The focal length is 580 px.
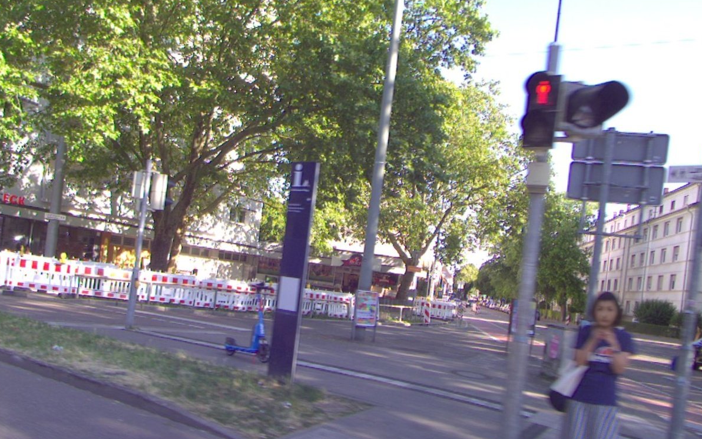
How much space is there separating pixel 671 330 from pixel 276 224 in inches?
1728

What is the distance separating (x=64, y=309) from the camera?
15503 millimetres

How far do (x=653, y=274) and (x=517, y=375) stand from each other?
249 feet

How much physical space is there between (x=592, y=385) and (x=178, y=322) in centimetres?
1330

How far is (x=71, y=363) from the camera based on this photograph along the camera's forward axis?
280 inches

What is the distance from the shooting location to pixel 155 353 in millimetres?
9052

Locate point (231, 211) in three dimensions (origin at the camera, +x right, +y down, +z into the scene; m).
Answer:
(-9.96, -0.59, 47.53)

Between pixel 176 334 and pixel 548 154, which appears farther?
pixel 176 334

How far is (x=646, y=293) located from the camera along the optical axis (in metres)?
73.7

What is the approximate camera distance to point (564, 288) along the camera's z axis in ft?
258

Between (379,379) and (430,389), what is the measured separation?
82 cm

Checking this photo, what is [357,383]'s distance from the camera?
8594 mm

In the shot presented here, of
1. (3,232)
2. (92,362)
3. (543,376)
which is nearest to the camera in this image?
(92,362)

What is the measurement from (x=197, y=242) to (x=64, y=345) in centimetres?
3382

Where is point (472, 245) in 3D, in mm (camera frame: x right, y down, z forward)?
(11192, 2430, 55400)

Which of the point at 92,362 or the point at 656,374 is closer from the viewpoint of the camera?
the point at 92,362

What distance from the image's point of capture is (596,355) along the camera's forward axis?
15.0 ft

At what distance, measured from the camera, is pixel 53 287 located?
67.7 feet

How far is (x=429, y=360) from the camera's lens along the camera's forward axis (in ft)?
39.0

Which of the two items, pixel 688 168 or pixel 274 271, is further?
pixel 274 271

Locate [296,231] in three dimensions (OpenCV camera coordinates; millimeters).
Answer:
(-719, 154, 7507)

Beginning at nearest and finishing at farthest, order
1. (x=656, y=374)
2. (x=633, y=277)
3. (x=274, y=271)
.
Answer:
(x=656, y=374), (x=274, y=271), (x=633, y=277)

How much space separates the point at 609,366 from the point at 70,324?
11140 millimetres
